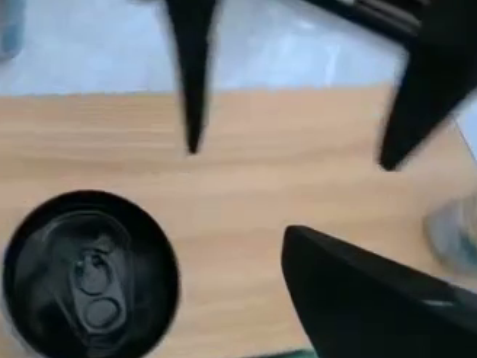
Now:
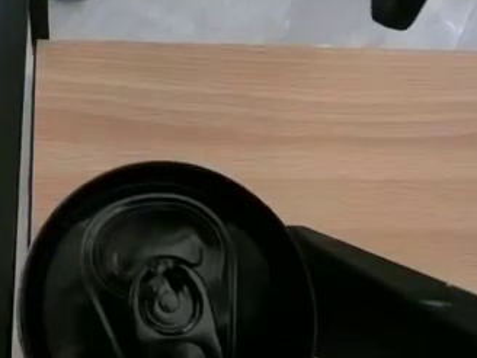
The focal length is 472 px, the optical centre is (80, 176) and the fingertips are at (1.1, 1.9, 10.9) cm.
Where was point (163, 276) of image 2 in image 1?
[88, 260]
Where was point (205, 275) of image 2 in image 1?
[114, 259]
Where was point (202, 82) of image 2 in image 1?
[114, 124]
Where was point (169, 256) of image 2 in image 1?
[92, 248]
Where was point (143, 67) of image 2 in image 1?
[65, 115]
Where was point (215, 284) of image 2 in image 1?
[120, 264]
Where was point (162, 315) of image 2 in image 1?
[88, 283]
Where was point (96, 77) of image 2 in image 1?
[27, 126]
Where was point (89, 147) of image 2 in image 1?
[26, 184]
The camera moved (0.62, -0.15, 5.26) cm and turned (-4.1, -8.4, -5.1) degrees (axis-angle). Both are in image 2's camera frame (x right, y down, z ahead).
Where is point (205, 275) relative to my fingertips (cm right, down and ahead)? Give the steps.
Match in image 1: (114, 259)
Lens distortion: small
Without the rotation = (114, 259) rotated by (4.1, 8.4, 5.1) degrees = (178, 232)
Shift in y = 232 - 275 = -43 px
Pixels from centre = 232 - 176 = 56 px
Depth = (focal length * move down - pixels from centre * move ahead) / shift = (472 * (-0.15) - 56 * 5.26) / (-43) = (-70.8 - 294.56) / (-43) = -365.36 / (-43) = 8.5 cm
Right of the camera = (x - centre x) * depth / focal length = (205 - 80) * 8.5 / 472 = 2.3 cm
Down from the camera = (y - centre y) * depth / focal length = (275 - 176) * 8.5 / 472 = 1.8 cm
Offset = (right, down, depth) - fingertips = (2.3, 1.8, 8.5) - (1.1, 1.9, 10.9) = (1.2, -0.1, -2.4) cm
Would closing now pinch that exact spot? yes
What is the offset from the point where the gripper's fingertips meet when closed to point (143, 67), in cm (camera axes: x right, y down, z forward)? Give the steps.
Match in image 1: (65, 115)
Lens distortion: small
Without the rotation = (65, 115) rotated by (4.1, 8.4, 5.1) degrees = (142, 82)
Shift in y = 82 - 67 = 15 px
Pixels from centre = 82 - 176 = -94 px
Depth = (focal length * move down - pixels from centre * move ahead) / shift = (472 * (-0.15) - (-94) * 5.26) / 15 = (-70.8 - (-494.44)) / 15 = 423.64 / 15 = 28.2 cm
Right of the camera = (x - centre x) * depth / focal length = (143 - 80) * 28.2 / 472 = 3.8 cm
Down from the camera = (y - centre y) * depth / focal length = (67 - 176) * 28.2 / 472 = -6.5 cm
Offset = (right, down, depth) - fingertips = (3.8, -6.5, 28.2) - (1.1, 1.9, 10.9) = (2.7, -8.4, 17.3) cm
Would closing now pinch that exact spot? no
